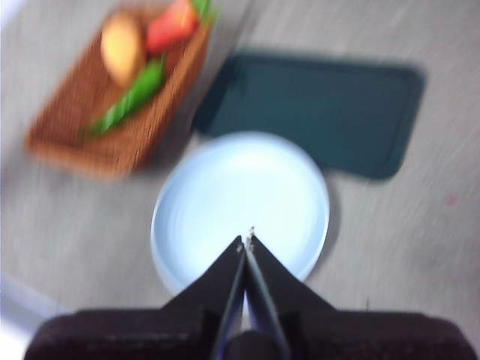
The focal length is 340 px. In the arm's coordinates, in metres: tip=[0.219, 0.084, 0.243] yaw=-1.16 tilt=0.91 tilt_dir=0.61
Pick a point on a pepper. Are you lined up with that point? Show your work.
Pepper: at (148, 80)
Spot straight below the gripper: (304, 328)
Offset right in the picture ≈ -0.192 m
Offset up in the picture ≈ 0.327 m
Picture right, in the arm's axes = (cos(yaw), sin(yaw)) = (cos(-1.16), sin(-1.16)) = (0.399, -0.917)
Picture up, in the arm's axes = (-sin(yaw), cos(yaw)) = (0.917, 0.399)
Move = offset right * picture right + offset up * picture up = -0.192 * (0.399, -0.917) + 0.327 * (0.917, 0.399) = (0.223, 0.307) m
Target = tip + move = (0.219, 0.084) + (0.223, 0.307) = (0.442, 0.391) m
Distance to move = sqrt(0.223^2 + 0.307^2) = 0.379 m
Lined up (within 0.02 m)? 0.379 >= 0.02, so no
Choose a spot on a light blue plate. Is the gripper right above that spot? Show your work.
Light blue plate: at (249, 179)
Spot straight below the gripper: (304, 328)
Offset right in the picture ≈ -0.053 m
Offset up in the picture ≈ 0.167 m
Picture right, in the arm's axes = (cos(yaw), sin(yaw)) = (cos(-1.16), sin(-1.16)) = (0.399, -0.917)
Picture up, in the arm's axes = (-sin(yaw), cos(yaw)) = (0.917, 0.399)
Move = offset right * picture right + offset up * picture up = -0.053 * (0.399, -0.917) + 0.167 * (0.917, 0.399) = (0.132, 0.115) m
Target = tip + move = (0.219, 0.084) + (0.132, 0.115) = (0.351, 0.199) m
Distance to move = sqrt(0.132^2 + 0.115^2) = 0.175 m
Lined up (within 0.02 m)? 0.175 >= 0.02, so no
